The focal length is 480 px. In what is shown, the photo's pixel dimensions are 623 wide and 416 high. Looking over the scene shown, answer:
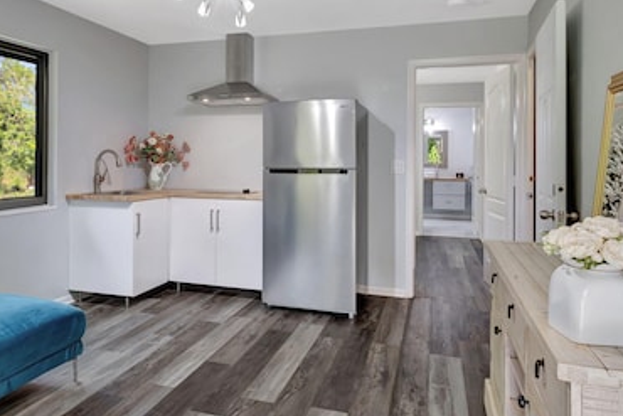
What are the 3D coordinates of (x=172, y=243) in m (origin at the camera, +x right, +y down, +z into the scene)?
(-1.29, 0.32, 4.32)

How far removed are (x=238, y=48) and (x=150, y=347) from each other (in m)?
2.70

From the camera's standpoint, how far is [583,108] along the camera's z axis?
2558 mm

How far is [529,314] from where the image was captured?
139 cm

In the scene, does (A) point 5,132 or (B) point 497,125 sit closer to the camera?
(A) point 5,132

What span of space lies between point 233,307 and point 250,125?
5.72ft

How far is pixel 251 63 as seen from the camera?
14.3ft

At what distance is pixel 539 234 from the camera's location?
300cm

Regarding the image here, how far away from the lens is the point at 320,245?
12.7 feet

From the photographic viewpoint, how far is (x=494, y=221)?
5.06 meters

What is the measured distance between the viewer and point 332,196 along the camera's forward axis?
383 centimetres

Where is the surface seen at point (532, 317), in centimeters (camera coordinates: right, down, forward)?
(56, 27, 136)

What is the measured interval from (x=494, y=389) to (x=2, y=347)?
7.17 ft

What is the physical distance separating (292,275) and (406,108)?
1.75 meters

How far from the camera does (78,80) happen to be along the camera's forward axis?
3730 mm

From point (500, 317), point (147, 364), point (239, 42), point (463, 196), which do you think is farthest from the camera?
point (463, 196)

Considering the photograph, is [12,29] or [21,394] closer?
[21,394]

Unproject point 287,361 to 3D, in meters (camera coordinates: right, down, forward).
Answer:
(-0.17, 0.92, 3.03)

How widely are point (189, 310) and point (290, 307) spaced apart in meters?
0.82

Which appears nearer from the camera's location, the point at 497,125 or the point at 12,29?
the point at 12,29

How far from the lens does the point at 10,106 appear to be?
3278 mm

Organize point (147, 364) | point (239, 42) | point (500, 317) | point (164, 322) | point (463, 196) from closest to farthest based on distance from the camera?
point (500, 317) < point (147, 364) < point (164, 322) < point (239, 42) < point (463, 196)

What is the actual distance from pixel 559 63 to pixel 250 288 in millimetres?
2907
